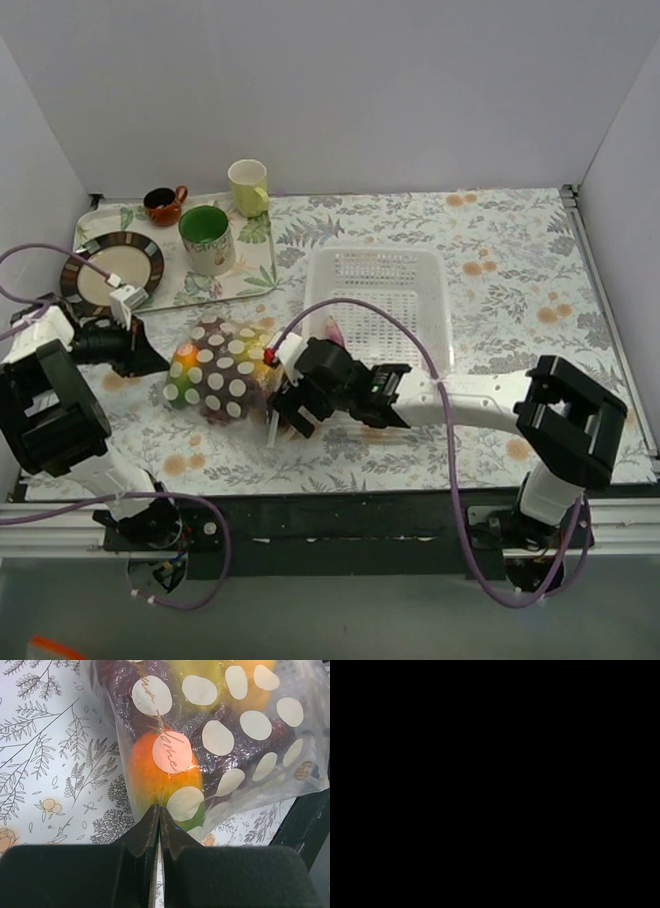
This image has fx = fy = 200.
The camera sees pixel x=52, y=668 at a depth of 18 cm.
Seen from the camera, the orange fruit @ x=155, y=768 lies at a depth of 13 cm.
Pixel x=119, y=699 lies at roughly 13 cm from the camera.
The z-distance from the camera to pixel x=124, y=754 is 14 cm.
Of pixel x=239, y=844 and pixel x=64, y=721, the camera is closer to pixel x=64, y=721.
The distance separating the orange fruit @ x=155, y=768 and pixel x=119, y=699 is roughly 5 cm.
